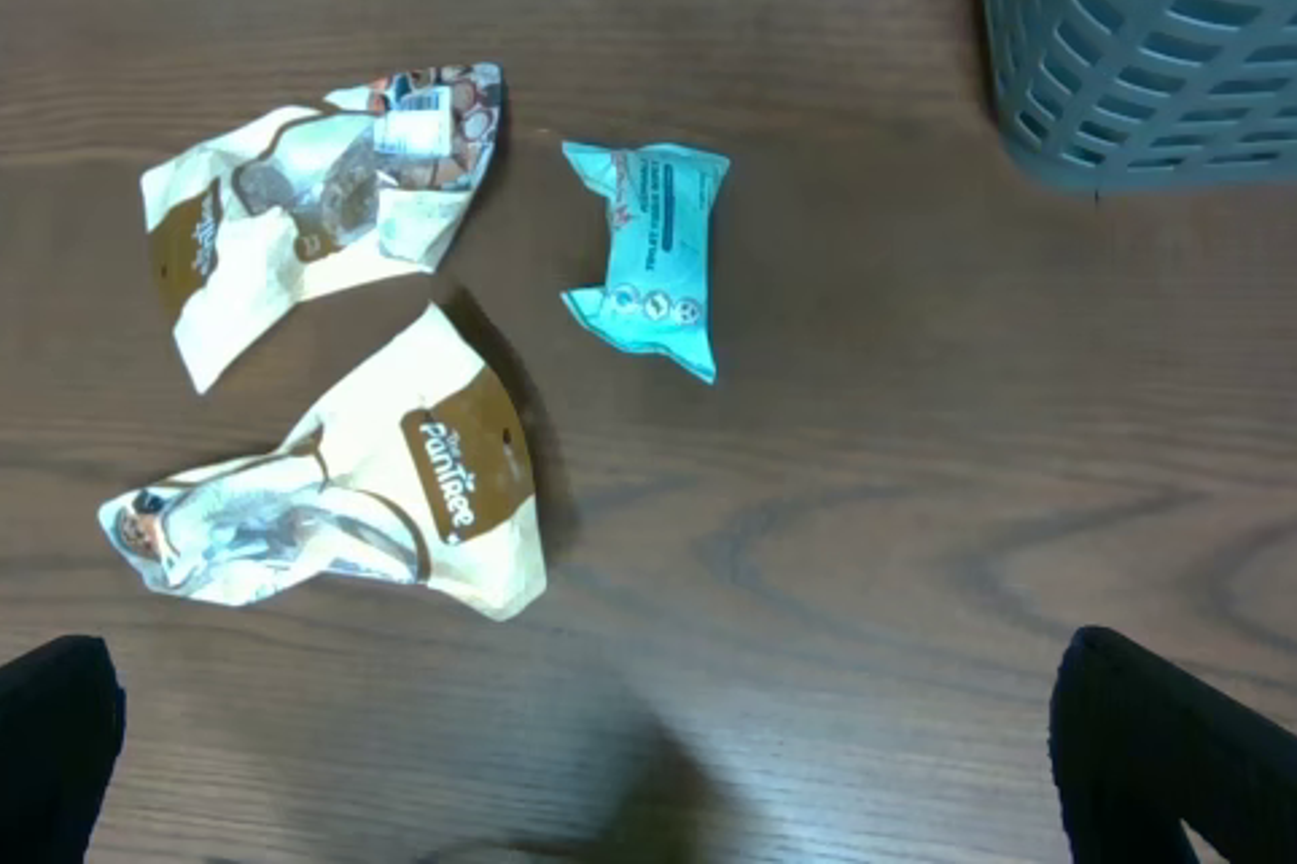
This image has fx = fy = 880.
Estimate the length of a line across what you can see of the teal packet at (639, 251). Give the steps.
Actual span ≈ 10.5 cm
Opposite edges: (633, 354), (646, 147)
Span in the image = √((646 − 633)² + (354 − 147)²) = 207 px
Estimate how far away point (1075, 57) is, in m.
0.32
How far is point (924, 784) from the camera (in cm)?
37.6
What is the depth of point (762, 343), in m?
0.43
